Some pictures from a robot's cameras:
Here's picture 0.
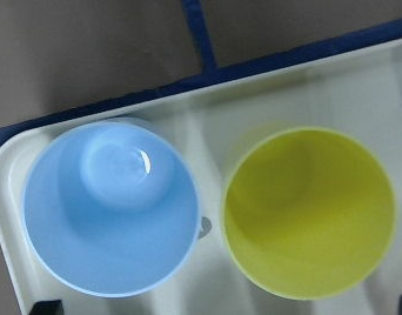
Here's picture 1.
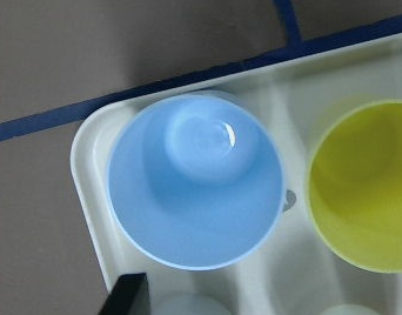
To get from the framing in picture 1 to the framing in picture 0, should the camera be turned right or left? right
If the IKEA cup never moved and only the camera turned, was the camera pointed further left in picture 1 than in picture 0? yes
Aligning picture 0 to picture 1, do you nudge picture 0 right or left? right
